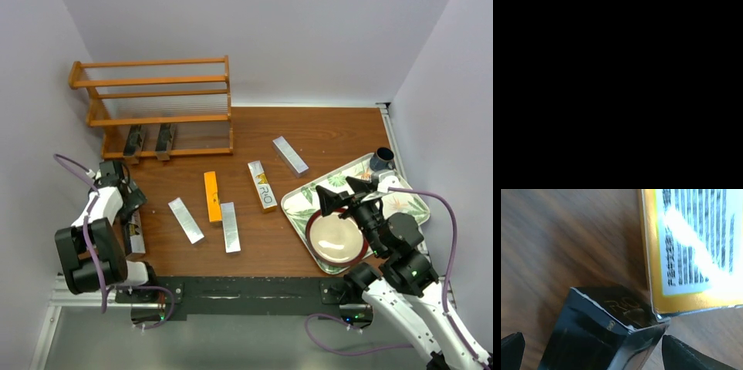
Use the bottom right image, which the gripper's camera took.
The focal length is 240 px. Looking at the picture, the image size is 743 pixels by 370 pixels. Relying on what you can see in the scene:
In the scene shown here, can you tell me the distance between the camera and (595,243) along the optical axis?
0.151 meters

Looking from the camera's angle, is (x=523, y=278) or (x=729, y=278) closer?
(x=729, y=278)

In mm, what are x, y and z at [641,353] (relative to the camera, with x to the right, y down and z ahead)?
(10, 37, 117)

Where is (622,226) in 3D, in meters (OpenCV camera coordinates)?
(0.000, -0.032, 0.149)

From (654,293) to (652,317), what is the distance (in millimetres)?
16

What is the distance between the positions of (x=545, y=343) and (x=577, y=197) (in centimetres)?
10.4

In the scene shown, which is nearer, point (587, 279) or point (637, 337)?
point (637, 337)

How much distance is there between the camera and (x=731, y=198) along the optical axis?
0.344 feet

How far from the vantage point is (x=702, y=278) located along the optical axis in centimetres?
11.4

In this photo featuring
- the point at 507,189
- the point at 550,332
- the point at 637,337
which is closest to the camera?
the point at 637,337

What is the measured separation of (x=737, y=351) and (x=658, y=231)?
0.117m

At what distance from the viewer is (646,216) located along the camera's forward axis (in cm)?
10.7

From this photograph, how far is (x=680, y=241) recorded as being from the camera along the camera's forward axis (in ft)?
0.359

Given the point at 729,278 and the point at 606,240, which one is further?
the point at 606,240

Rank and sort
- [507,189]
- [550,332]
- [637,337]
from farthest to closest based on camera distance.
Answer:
[550,332]
[507,189]
[637,337]

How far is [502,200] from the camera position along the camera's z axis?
144 millimetres

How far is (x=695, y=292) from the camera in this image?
116 mm

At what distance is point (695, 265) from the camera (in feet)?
0.369

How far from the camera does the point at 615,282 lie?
0.519ft

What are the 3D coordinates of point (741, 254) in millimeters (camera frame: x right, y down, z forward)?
(53, -11, 111)

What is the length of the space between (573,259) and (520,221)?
0.040 metres

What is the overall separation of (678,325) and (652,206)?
92 mm

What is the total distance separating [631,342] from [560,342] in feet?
0.124
